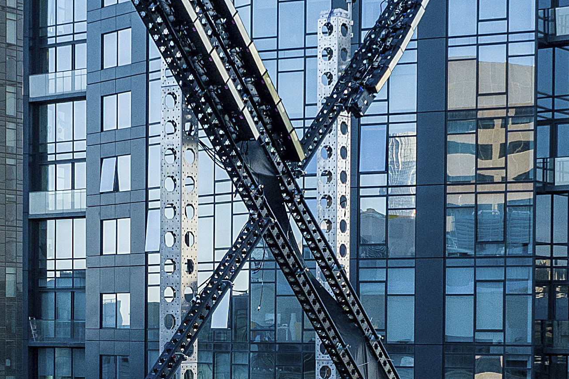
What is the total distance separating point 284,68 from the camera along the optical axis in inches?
1586

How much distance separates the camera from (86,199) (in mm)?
49409

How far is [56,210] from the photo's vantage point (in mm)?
53593

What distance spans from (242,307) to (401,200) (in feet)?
23.6

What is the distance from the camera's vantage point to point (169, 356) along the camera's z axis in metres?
15.6

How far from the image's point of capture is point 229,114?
16109mm

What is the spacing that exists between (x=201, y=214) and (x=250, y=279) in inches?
139

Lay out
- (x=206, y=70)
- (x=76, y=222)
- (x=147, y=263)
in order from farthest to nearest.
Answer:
1. (x=76, y=222)
2. (x=147, y=263)
3. (x=206, y=70)

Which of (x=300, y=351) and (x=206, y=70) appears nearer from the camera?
(x=206, y=70)

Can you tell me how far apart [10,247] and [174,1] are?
6385 centimetres

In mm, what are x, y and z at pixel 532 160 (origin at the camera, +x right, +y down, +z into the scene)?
(8319, -960, 37317)

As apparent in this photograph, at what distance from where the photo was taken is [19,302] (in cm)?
7701

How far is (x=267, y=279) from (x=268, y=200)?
927 inches

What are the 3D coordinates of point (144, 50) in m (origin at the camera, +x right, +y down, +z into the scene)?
(-5.84, -5.79, 46.29)

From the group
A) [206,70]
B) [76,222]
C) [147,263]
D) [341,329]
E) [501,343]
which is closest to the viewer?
[206,70]

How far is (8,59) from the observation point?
75.6m

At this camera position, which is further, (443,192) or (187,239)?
(443,192)

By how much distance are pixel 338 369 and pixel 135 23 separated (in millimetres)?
30831

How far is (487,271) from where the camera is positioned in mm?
37334

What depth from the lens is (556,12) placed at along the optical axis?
3879 cm

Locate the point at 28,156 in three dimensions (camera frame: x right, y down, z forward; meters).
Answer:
(-12.66, -1.66, 55.27)

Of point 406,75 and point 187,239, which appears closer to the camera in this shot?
point 187,239

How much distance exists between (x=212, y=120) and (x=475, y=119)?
23053mm
